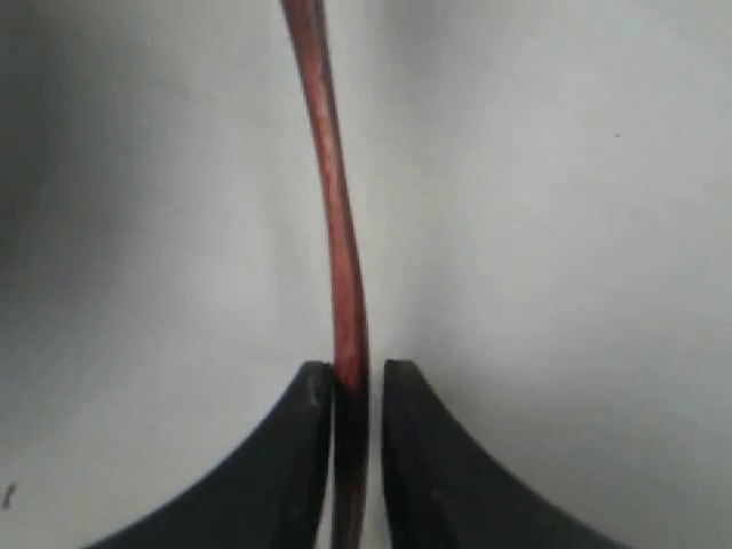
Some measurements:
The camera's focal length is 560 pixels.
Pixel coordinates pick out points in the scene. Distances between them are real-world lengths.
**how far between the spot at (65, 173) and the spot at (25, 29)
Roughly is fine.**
That's roughly 0.03 m.

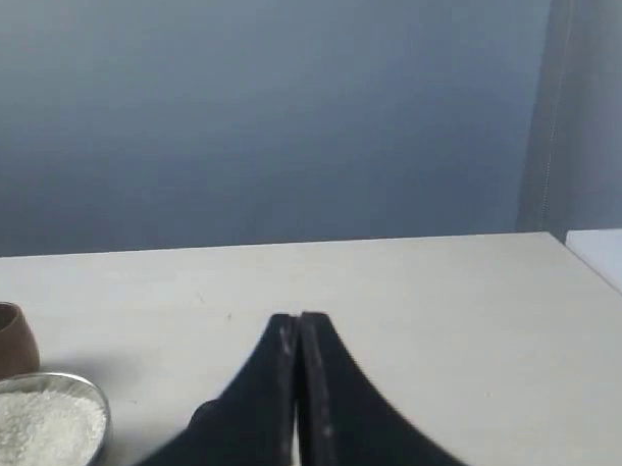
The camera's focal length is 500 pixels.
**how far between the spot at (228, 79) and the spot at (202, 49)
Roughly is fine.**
That's roughly 0.06 m.

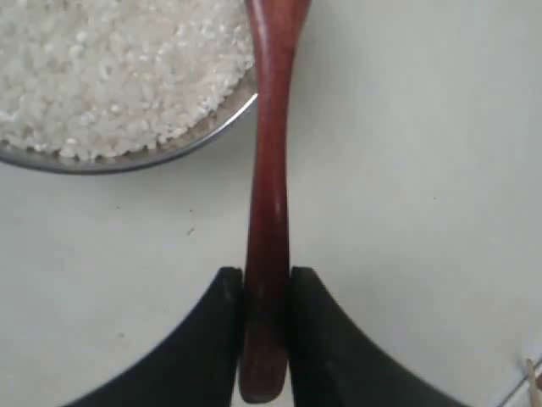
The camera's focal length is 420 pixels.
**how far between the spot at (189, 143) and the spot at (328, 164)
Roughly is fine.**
That's roughly 0.13 m.

